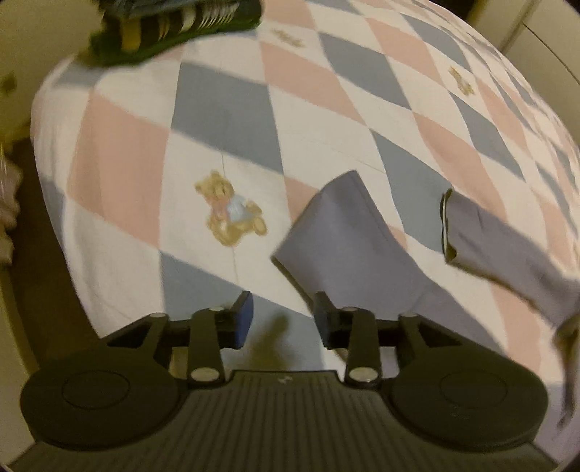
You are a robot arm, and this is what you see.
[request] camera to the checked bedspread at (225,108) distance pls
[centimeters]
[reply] Depth: 27.4 centimeters.
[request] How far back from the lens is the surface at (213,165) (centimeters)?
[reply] Roughly 24.5 centimeters from the viewpoint.
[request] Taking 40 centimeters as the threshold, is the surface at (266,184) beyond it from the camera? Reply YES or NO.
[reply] NO
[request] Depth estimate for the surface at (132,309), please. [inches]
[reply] Roughly 7.6 inches.
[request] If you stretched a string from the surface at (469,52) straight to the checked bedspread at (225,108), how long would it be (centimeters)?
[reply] It comes to 71.3 centimeters.
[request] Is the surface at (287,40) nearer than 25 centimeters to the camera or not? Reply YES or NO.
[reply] NO
